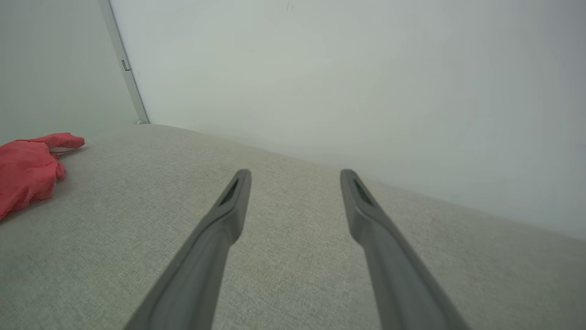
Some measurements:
**Question:** Distance of point (40, 151) relative to the pale wall at (343, 82), in millimeters? A rough figure will do.
**Answer:** About 536 millimeters.

**Question:** What's the length of the vector from point (460, 224) to point (150, 50), in millimeters? A rough figure will do.
**Answer:** About 902 millimeters.

**Question:** So how far away from us is point (40, 151) in this picture, in millimeters? A rough figure will do.
**Answer:** About 320 millimeters.

**Question:** From where this photo was taken, how far away is the pale wall at (343, 82), in millimeters? A rough figure will do.
**Answer:** About 469 millimeters.

